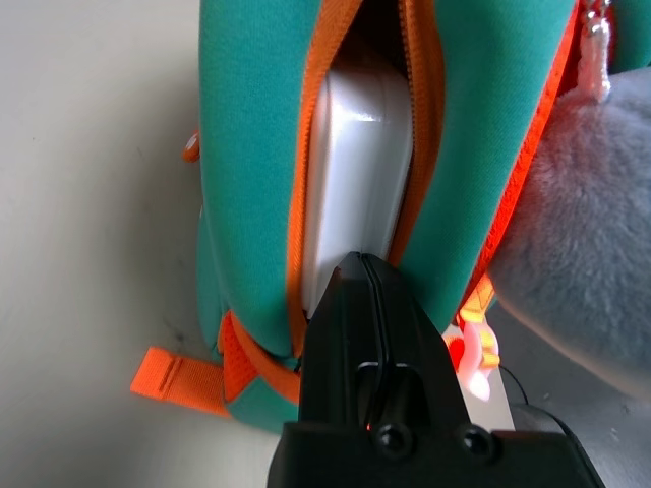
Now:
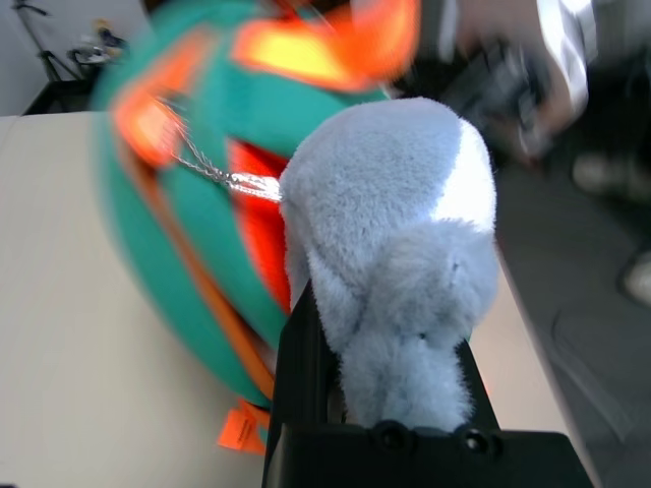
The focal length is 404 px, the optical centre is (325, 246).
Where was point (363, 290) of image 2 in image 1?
moved
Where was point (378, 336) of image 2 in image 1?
moved
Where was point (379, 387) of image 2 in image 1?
moved
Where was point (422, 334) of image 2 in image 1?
moved
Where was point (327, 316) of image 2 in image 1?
moved
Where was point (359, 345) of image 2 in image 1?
moved
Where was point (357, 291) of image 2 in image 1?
moved
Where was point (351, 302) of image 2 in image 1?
moved
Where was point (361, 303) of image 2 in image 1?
moved
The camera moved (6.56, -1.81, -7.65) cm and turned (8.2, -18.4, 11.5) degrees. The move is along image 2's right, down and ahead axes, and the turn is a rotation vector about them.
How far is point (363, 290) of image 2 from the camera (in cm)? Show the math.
Match in image 1: it moved, so can't triangulate
Depth ≈ 8.1 cm
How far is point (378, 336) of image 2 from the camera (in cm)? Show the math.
Match in image 1: it moved, so can't triangulate
Depth ≈ 7.9 cm
